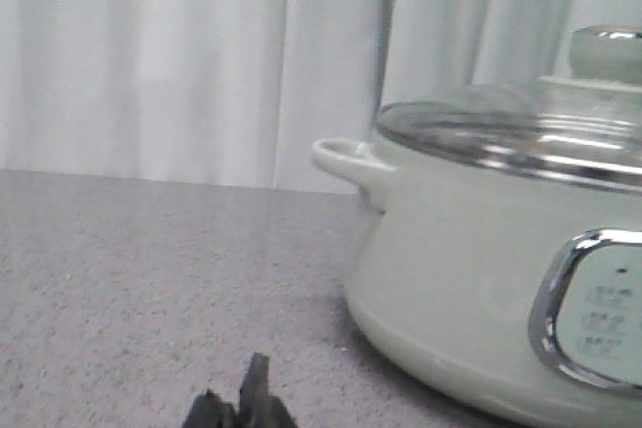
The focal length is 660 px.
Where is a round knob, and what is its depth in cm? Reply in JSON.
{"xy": [621, 54], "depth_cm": 33.3}
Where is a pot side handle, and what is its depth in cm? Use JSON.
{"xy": [349, 160], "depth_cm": 34.3}
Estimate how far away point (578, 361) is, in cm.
28.4
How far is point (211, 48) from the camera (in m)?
0.72
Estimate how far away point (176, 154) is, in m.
0.76
